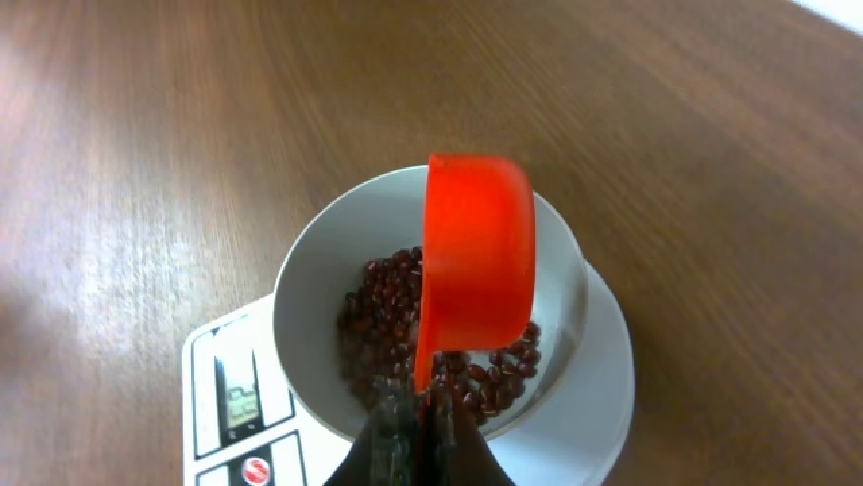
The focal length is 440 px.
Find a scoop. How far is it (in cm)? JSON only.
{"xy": [480, 227], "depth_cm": 10.2}
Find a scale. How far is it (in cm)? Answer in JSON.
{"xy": [256, 443], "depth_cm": 20.7}
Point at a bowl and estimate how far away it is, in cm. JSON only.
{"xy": [367, 224], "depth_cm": 20.7}
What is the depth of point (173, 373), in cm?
25.6
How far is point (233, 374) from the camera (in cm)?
23.0
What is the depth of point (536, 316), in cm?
19.4
